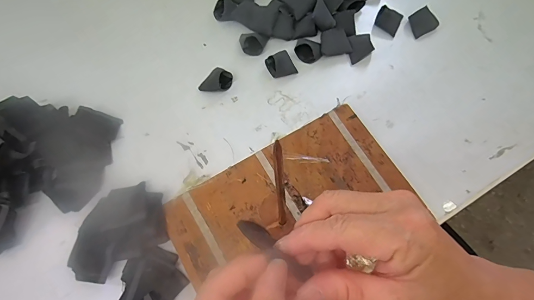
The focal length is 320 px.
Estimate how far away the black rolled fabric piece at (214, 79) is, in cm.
43.4
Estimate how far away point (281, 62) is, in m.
0.43
